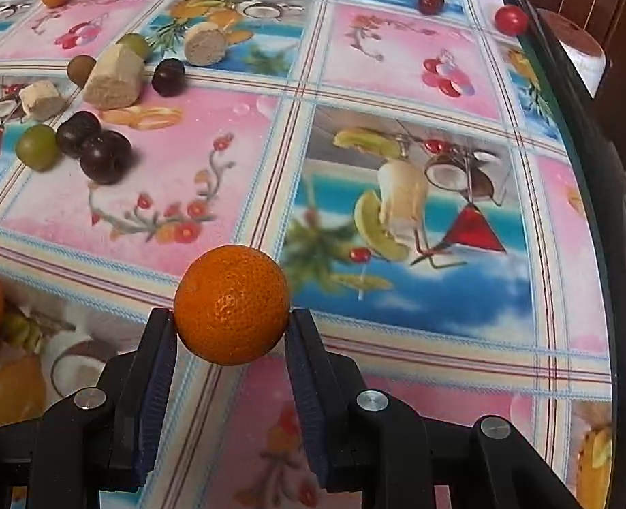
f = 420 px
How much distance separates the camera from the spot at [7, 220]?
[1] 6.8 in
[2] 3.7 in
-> 1
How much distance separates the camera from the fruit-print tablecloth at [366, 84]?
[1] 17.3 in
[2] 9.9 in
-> 2
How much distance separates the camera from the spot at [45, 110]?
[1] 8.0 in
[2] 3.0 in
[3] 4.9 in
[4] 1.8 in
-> 1
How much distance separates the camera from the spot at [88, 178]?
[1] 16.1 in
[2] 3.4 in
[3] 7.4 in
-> 3
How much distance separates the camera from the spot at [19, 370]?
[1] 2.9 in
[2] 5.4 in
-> 2
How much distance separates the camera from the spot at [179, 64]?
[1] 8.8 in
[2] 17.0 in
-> 1
